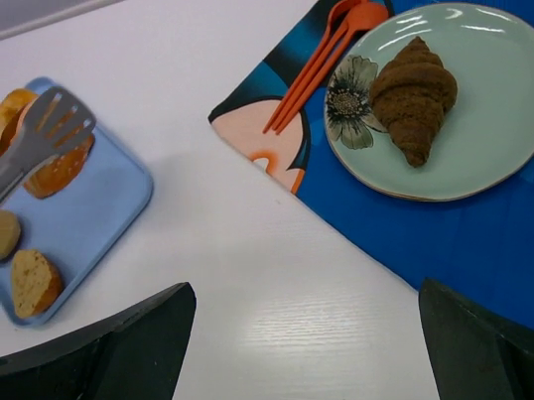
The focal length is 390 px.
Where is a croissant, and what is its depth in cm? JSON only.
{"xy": [413, 92], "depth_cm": 31.4}
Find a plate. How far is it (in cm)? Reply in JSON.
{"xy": [503, 66], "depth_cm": 33.6}
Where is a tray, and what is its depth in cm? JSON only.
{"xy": [73, 226], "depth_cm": 44.5}
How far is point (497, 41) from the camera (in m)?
0.343
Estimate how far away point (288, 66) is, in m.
0.418
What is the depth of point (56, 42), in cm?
56.9
